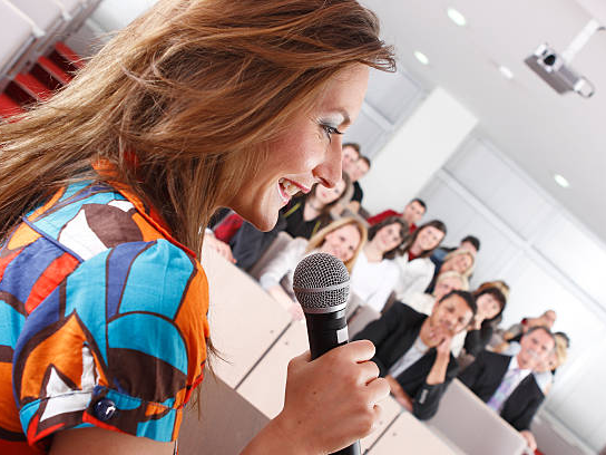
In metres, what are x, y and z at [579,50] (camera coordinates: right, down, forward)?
(1.95, -1.24, 4.26)

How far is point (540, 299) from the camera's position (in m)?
9.98

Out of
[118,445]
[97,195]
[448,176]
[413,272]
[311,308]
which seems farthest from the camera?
[448,176]

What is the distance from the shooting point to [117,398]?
1.76 ft

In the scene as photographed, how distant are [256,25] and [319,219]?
13.4 feet

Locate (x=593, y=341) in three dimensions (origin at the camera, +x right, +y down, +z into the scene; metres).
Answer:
(4.60, 1.81, 9.58)

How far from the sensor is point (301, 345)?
11.1ft

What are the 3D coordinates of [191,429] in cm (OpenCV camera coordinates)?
(-18, 32, 97)

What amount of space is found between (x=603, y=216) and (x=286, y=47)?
8110mm

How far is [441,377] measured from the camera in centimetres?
411

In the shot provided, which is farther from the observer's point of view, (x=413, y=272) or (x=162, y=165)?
(x=413, y=272)

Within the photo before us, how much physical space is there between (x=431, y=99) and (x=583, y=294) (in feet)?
13.0

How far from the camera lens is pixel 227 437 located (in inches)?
40.6

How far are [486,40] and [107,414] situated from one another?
19.8ft

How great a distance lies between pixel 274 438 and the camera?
70cm

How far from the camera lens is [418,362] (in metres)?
4.17

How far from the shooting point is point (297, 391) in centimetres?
73

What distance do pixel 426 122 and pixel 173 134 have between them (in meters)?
9.56

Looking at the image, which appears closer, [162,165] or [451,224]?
[162,165]

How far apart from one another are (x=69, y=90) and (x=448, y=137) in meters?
9.50

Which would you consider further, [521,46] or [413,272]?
[413,272]

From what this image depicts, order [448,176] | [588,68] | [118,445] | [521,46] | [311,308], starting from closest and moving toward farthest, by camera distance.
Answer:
[118,445] → [311,308] → [588,68] → [521,46] → [448,176]

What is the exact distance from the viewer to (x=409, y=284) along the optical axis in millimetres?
6312
